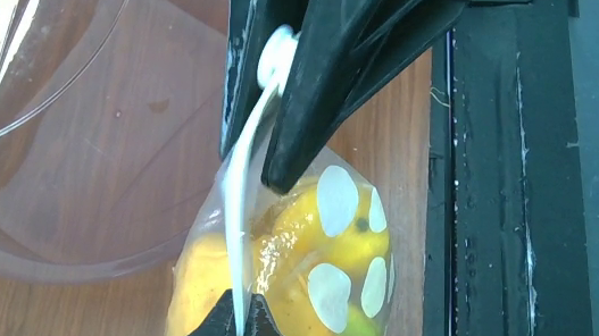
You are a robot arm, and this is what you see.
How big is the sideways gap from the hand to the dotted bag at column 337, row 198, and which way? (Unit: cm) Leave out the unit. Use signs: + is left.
-3.7
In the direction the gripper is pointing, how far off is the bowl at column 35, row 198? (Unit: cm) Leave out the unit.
24.4
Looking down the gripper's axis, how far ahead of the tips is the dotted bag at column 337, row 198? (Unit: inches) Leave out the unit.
2.2
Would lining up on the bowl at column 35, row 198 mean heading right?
No.
